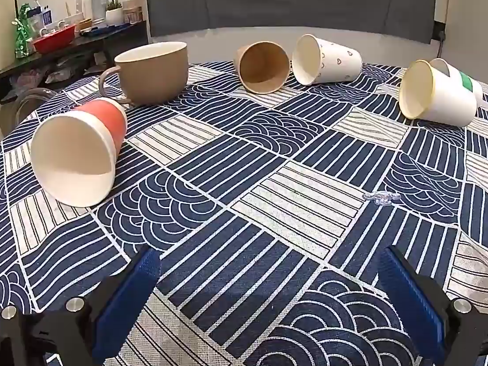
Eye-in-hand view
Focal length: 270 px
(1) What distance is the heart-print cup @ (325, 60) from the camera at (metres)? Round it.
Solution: 0.34 metres.
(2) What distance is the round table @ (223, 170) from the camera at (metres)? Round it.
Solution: 0.22 metres.
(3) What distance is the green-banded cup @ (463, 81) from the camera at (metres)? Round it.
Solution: 0.31 metres.
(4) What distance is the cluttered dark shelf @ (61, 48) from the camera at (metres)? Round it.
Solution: 0.63 metres.
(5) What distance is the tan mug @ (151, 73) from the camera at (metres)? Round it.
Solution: 0.29 metres.
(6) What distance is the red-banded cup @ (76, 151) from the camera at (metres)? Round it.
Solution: 0.17 metres.
